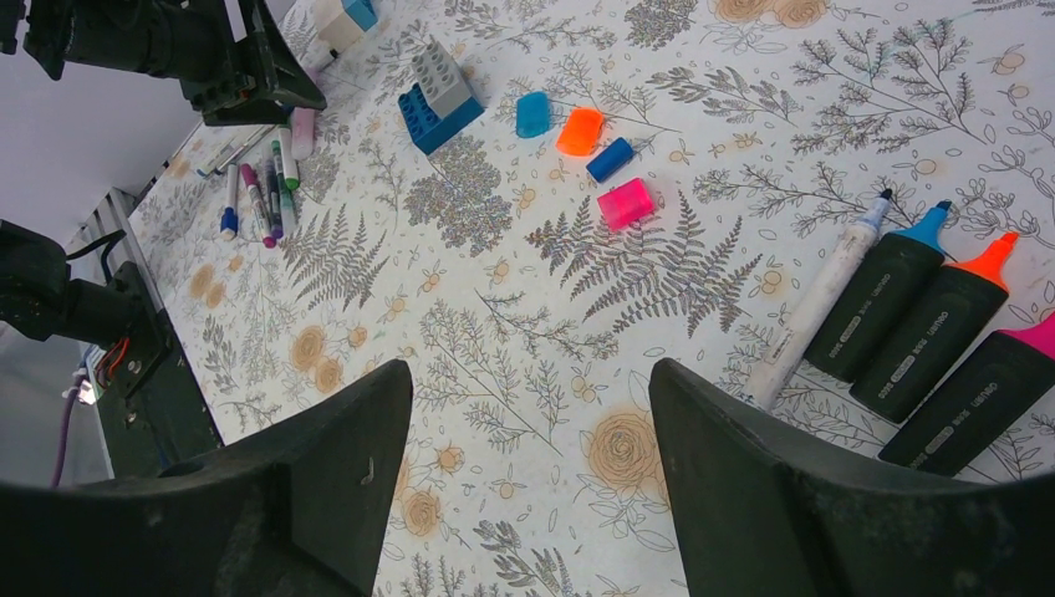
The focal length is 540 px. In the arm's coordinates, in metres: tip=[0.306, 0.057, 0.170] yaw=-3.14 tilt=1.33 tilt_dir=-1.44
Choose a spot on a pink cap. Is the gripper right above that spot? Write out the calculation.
Pink cap: pixel (625, 204)
Spot straight below the gripper: (678, 454)
Error right in the image ≈ -0.013 m
Error up in the image ≈ 0.153 m
Image right, in the arm's axes = (cos(yaw), sin(yaw)) = (cos(-3.14), sin(-3.14)) = (-1.000, -0.002)
Image up, in the arm's axes = (-sin(yaw), cos(yaw)) = (0.002, -1.000)
Move = error right * image right + error up * image up = -0.013 * (-1.000, -0.002) + 0.153 * (0.002, -1.000) = (0.013, -0.153) m
New position = tip + move = (0.306, 0.057) + (0.013, -0.153) = (0.319, -0.096) m
Length of the move = sqrt(0.013^2 + (-0.153)^2) = 0.154 m
Lined up (within 0.02 m)? 0.154 >= 0.02, so no
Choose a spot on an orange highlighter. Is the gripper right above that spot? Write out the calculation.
Orange highlighter: pixel (957, 305)
Spot straight below the gripper: (678, 454)
Error right in the image ≈ 0.133 m
Error up in the image ≈ 0.052 m
Image right, in the arm's axes = (cos(yaw), sin(yaw)) = (cos(-3.14), sin(-3.14)) = (-1.000, -0.002)
Image up, in the arm's axes = (-sin(yaw), cos(yaw)) = (0.002, -1.000)
Move = error right * image right + error up * image up = 0.133 * (-1.000, -0.002) + 0.052 * (0.002, -1.000) = (-0.133, -0.052) m
New position = tip + move = (0.306, 0.057) + (-0.133, -0.052) = (0.173, 0.005) m
Length of the move = sqrt((-0.133)^2 + (-0.052)^2) = 0.143 m
Lined up (within 0.02 m)? 0.143 >= 0.02, so no
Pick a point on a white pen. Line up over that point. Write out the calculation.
White pen: pixel (770, 372)
Spot straight below the gripper: (678, 454)
Error right in the image ≈ 0.053 m
Error up in the image ≈ 0.033 m
Image right, in the arm's axes = (cos(yaw), sin(yaw)) = (cos(-3.14), sin(-3.14)) = (-1.000, -0.002)
Image up, in the arm's axes = (-sin(yaw), cos(yaw)) = (0.002, -1.000)
Move = error right * image right + error up * image up = 0.053 * (-1.000, -0.002) + 0.033 * (0.002, -1.000) = (-0.053, -0.033) m
New position = tip + move = (0.306, 0.057) + (-0.053, -0.033) = (0.253, 0.024) m
Length of the move = sqrt((-0.053)^2 + (-0.033)^2) = 0.062 m
Lined up already (within 0.02 m)? 0.062 >= 0.02, so no
